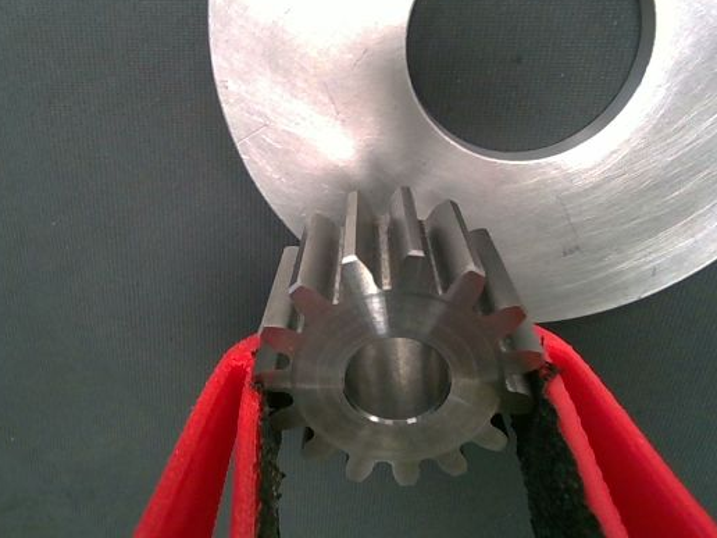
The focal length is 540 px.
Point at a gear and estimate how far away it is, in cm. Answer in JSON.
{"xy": [399, 339], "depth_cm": 8.1}
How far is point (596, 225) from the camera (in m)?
0.12
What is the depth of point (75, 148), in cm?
13.8
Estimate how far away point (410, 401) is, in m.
0.08
